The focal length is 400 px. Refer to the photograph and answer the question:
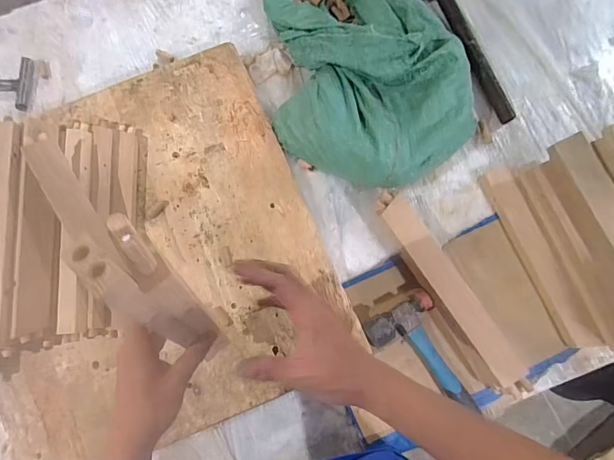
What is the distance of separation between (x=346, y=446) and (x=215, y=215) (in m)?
0.442

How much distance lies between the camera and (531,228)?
0.722 m

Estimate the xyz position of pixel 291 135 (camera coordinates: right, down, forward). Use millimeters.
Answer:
(-30, -160, 698)

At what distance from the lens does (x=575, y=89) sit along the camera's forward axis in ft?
2.714

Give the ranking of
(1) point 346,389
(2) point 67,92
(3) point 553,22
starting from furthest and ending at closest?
(3) point 553,22, (2) point 67,92, (1) point 346,389

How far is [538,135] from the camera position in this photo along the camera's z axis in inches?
31.25

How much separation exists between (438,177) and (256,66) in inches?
15.49

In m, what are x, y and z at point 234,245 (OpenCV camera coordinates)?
(-0.124, 0.027, 0.650)

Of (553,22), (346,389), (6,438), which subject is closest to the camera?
(346,389)

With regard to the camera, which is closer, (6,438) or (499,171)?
(6,438)

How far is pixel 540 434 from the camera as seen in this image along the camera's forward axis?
1478 millimetres

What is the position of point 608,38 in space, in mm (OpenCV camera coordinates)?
(580, -367, 867)

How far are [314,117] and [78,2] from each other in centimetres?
53.1

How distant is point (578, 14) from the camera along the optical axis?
2.881ft

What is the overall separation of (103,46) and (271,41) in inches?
12.55

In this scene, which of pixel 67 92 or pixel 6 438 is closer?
pixel 6 438

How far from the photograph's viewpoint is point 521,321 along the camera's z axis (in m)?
0.713

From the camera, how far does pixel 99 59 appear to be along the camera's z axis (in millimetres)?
737

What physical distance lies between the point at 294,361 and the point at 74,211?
0.431 m

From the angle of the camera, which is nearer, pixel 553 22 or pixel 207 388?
pixel 207 388

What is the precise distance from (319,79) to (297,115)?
0.065 m

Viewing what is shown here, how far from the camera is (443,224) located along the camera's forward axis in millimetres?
736

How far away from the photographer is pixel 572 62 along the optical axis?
83.9cm
